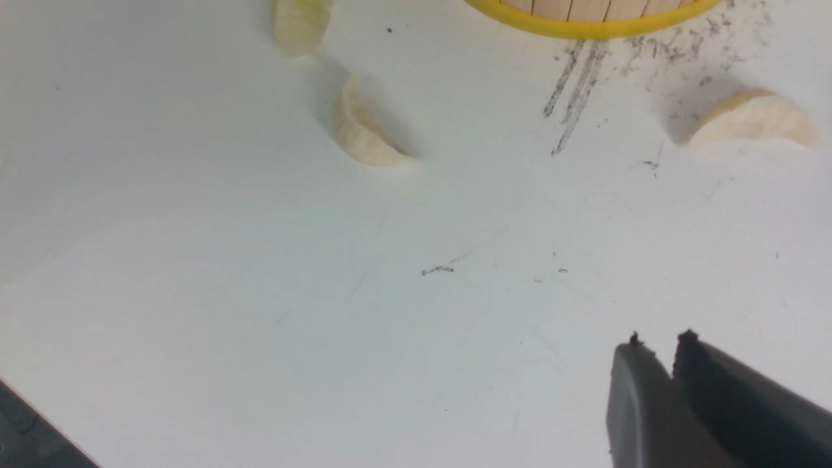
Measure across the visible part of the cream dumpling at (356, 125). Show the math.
Physical span ≈ 4.3 cm
Opposite edges: (338, 99), (385, 167)
Span in the image = sqrt((385 - 338)^2 + (167 - 99)^2) = 83 px
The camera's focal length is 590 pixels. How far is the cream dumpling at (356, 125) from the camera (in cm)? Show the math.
Distance from the camera = focal length * physical span / span in the image = 590 * 4.3 / 83 = 30.6 cm
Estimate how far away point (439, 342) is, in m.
0.296
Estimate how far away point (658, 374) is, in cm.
9.7
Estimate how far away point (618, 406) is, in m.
0.096
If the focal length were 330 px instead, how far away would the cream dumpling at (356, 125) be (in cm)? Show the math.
Distance from the camera = focal length * physical span / span in the image = 330 * 4.3 / 83 = 17.1 cm
